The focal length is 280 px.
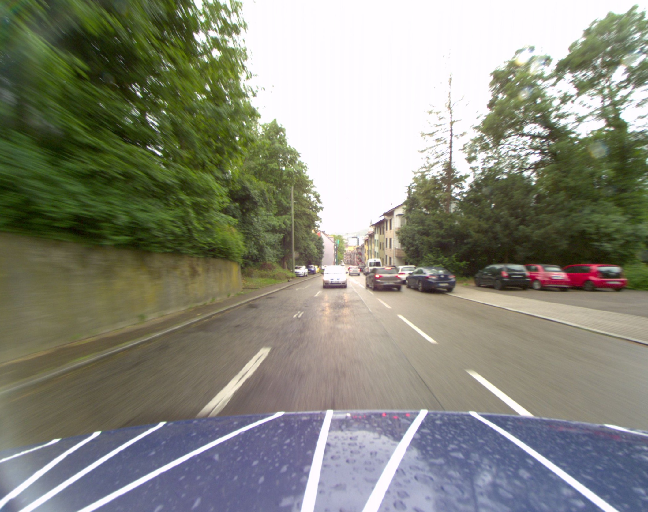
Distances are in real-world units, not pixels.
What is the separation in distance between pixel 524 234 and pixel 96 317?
21.8 metres

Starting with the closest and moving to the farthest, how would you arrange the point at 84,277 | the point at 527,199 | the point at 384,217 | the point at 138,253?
1. the point at 84,277
2. the point at 138,253
3. the point at 527,199
4. the point at 384,217

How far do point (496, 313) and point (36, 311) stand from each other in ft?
39.2

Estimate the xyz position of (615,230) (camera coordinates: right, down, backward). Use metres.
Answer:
(21.53, -1.86, -20.14)

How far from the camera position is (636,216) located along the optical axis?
20112 mm

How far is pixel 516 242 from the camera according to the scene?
19735 mm

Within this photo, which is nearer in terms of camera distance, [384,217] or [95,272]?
[95,272]

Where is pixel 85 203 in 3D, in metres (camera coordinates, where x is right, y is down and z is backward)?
(-4.89, -1.07, -5.93)

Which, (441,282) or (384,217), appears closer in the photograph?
(441,282)

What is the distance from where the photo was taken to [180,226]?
8844 millimetres

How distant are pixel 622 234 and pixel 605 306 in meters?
14.7

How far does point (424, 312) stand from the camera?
9408 mm

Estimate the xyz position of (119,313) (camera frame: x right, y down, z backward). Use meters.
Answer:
(-5.08, 1.44, -7.00)

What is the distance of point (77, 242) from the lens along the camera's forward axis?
20.2 ft

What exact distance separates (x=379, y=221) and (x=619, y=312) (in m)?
41.4

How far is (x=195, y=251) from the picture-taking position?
10439 mm

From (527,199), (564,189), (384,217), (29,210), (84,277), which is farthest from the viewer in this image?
(384,217)

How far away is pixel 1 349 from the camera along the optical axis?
4.58 m

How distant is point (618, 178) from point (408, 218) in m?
16.3

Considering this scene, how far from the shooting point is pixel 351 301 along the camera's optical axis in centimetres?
1254

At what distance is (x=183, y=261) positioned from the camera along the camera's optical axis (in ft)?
32.5

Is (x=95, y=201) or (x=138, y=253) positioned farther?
(x=138, y=253)

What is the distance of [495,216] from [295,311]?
16648 millimetres
